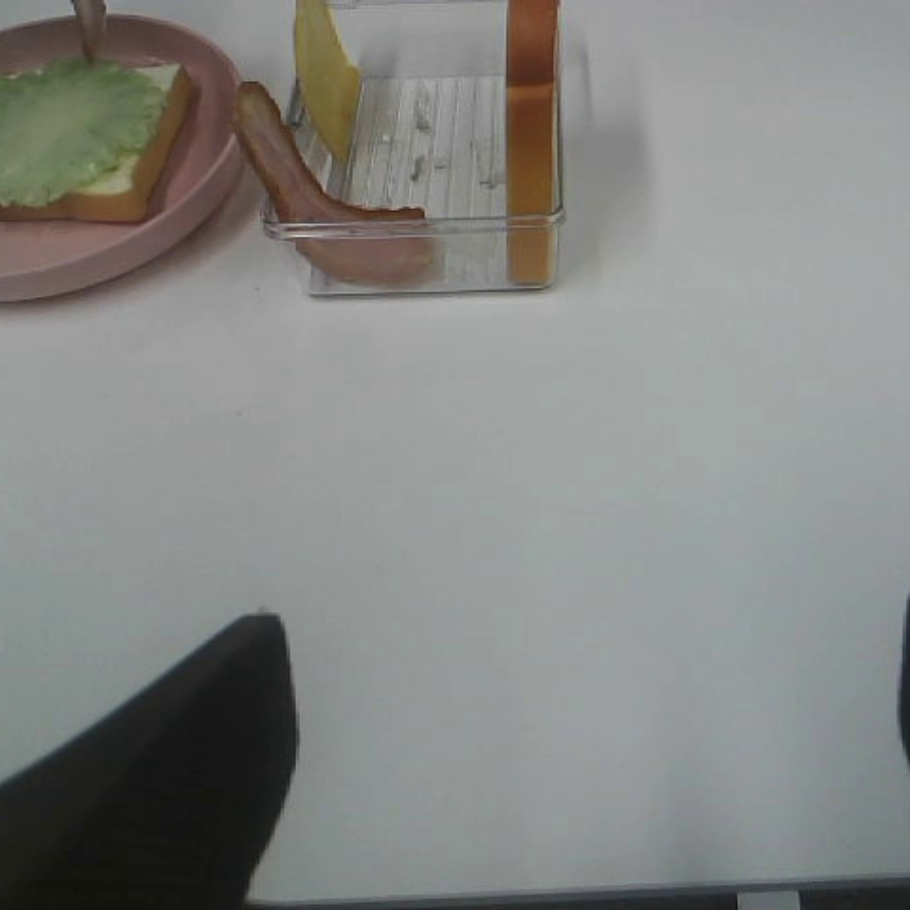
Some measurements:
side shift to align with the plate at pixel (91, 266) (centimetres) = left by 22.0
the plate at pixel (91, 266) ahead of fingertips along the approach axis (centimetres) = 34.1
